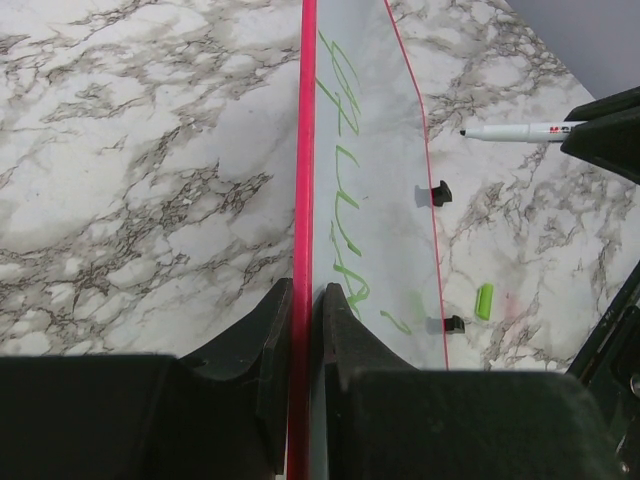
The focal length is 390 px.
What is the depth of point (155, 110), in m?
0.398
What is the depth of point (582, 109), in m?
0.180
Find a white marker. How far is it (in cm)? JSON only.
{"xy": [532, 132], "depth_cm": 18.4}
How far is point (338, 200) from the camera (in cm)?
17.3
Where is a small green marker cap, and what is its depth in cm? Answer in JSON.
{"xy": [485, 292], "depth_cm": 43.8}
